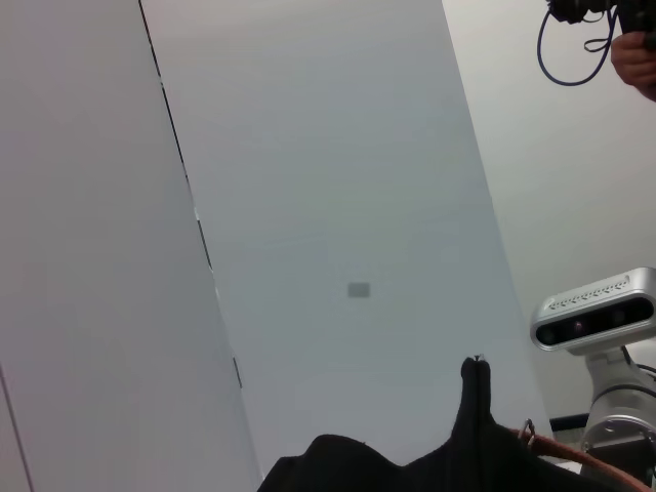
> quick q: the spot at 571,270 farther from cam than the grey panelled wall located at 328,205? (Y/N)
Y
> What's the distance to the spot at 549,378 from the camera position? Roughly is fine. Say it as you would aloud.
two hundred fifty-six centimetres
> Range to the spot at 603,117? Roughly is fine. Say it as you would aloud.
two hundred thirty centimetres
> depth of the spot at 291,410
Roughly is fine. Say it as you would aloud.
eighty-nine centimetres
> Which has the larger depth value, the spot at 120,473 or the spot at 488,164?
the spot at 488,164
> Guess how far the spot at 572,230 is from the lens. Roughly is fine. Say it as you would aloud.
two hundred thirty-seven centimetres
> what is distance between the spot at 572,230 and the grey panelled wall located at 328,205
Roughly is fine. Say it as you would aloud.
one hundred seventy-eight centimetres
